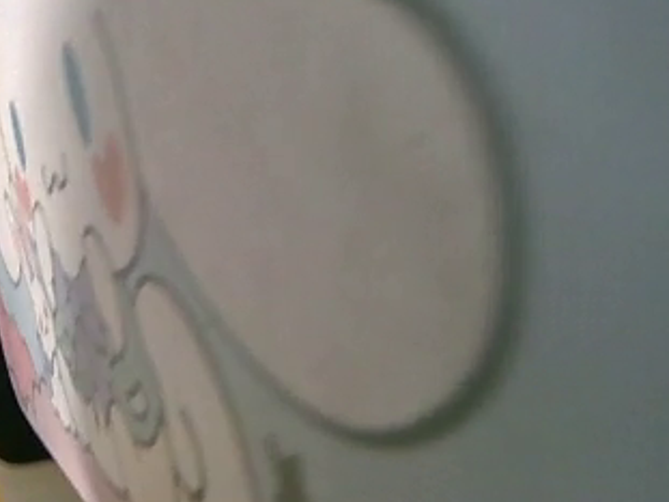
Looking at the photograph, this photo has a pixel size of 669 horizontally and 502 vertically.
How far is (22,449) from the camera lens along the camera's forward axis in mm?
162

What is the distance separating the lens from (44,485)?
0.16 meters

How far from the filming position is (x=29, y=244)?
105mm

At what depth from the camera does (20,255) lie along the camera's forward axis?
0.11 m
